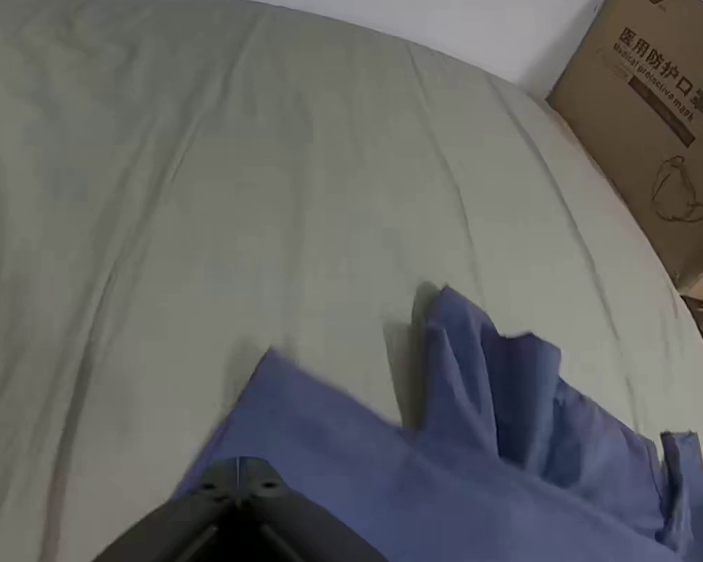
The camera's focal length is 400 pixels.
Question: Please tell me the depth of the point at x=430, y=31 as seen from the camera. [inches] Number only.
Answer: 30.4

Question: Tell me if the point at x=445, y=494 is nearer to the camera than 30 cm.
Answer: Yes

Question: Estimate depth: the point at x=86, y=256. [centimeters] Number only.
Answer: 21.0

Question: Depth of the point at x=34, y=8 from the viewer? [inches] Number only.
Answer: 15.5

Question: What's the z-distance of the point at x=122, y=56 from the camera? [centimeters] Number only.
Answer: 36.3

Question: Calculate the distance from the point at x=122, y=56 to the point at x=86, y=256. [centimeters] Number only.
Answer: 30.5

